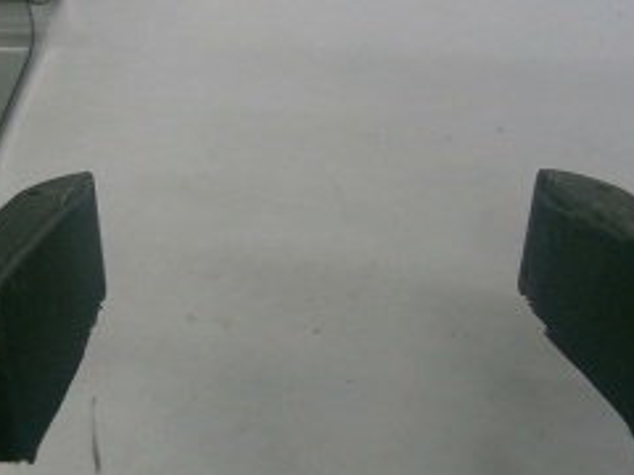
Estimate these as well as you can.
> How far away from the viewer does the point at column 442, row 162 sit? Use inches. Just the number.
5.6
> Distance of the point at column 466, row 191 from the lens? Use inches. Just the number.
5.5
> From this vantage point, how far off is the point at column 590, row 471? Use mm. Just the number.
115
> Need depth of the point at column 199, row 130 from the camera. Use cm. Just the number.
15.0
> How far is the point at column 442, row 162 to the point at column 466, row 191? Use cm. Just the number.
1.0
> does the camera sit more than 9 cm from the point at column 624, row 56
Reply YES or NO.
YES
